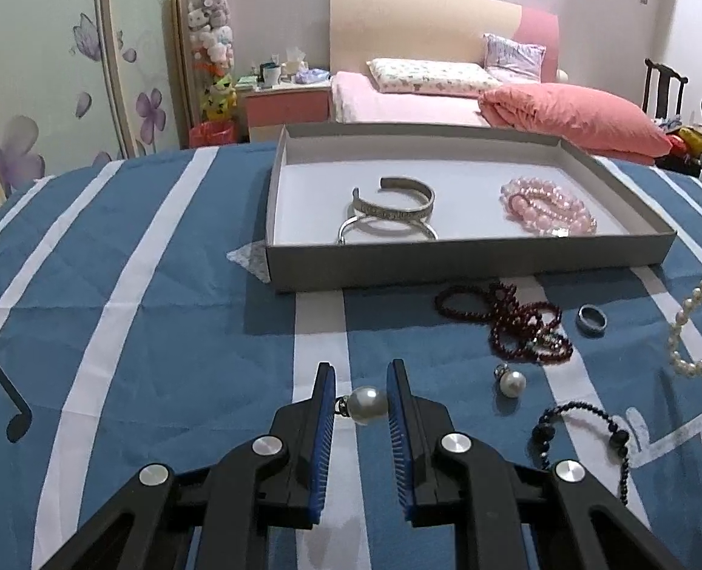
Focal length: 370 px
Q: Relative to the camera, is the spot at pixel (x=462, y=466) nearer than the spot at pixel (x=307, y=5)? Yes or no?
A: Yes.
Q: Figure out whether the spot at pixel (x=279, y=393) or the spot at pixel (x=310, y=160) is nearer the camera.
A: spot at pixel (x=279, y=393)
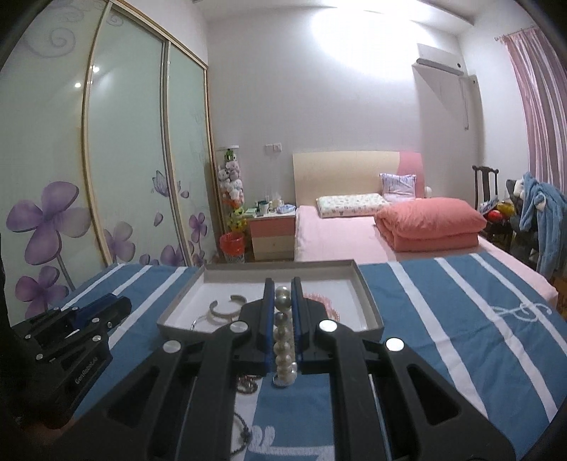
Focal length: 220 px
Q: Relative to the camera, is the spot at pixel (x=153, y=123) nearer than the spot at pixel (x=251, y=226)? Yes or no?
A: Yes.
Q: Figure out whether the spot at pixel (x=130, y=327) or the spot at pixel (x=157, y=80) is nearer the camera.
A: spot at pixel (x=130, y=327)
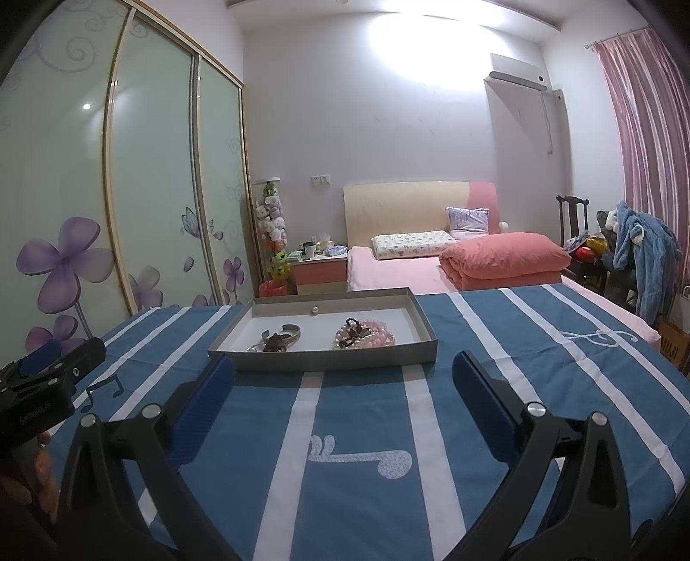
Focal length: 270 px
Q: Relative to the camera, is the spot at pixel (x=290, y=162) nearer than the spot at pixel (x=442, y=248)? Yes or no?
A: No.
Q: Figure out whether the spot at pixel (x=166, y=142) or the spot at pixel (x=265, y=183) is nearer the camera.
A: spot at pixel (x=166, y=142)
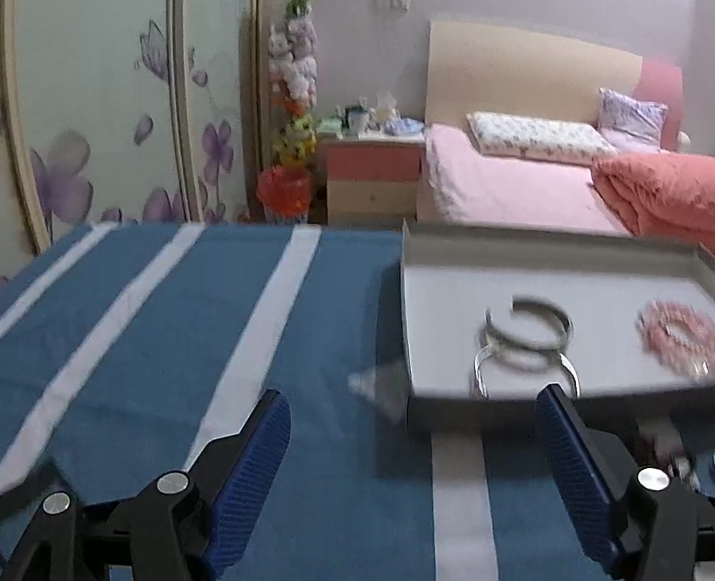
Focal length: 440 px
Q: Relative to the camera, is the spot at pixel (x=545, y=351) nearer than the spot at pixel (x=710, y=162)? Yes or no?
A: Yes.
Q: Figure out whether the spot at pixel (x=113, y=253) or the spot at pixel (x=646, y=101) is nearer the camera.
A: spot at pixel (x=113, y=253)
